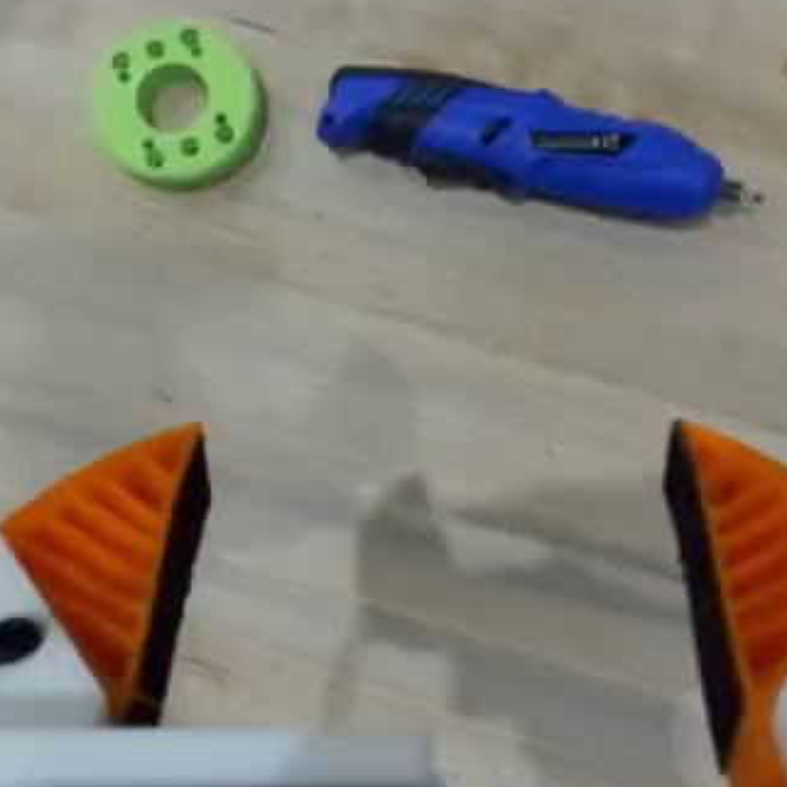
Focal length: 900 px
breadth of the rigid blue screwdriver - 5.1 cm
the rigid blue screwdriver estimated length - 22.1 cm
